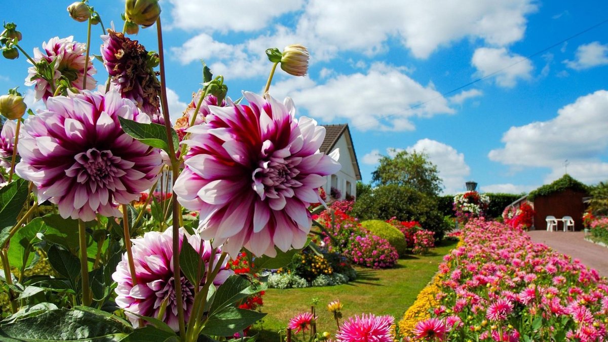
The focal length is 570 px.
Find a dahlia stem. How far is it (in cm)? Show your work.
Location: (176, 177)
Opposite edges: (158, 19), (183, 335)
Apparent span = √((183 − 158)² + (335 − 19)²) = 317 px
Real span ≈ 39.6 cm
Distance from the camera = focal length × real span ÷ apparent span = 570 × 39.6 ÷ 317 = 71.2 cm
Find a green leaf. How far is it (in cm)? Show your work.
Location: (230, 321)
Opposite edges: (202, 329), (265, 313)
Apparent span = √((265 − 202)² + (329 − 313)²) = 65 px
Real span ≈ 8.6 cm
Distance from the camera = focal length × real span ÷ apparent span = 570 × 8.6 ÷ 65 = 75.4 cm
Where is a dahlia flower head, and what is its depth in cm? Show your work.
Location: (255, 176)
Opposite edges: (233, 256), (275, 100)
Apparent span = √((275 − 233)² + (256 − 100)²) = 162 px
Real span ≈ 19.5 cm
Distance from the camera = focal length × real span ÷ apparent span = 570 × 19.5 ÷ 162 = 68.6 cm
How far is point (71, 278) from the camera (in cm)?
95.6
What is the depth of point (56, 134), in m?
0.809
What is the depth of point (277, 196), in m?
0.683
